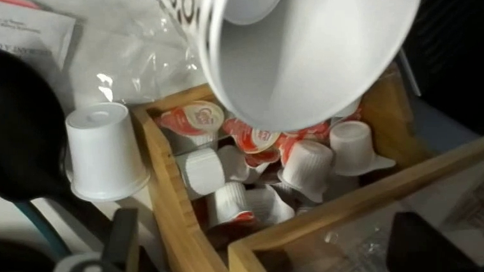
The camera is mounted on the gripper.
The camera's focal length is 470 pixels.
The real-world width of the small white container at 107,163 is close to 3.9 cm.
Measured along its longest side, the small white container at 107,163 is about 5.8 cm.
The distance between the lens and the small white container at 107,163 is 27.0 cm.
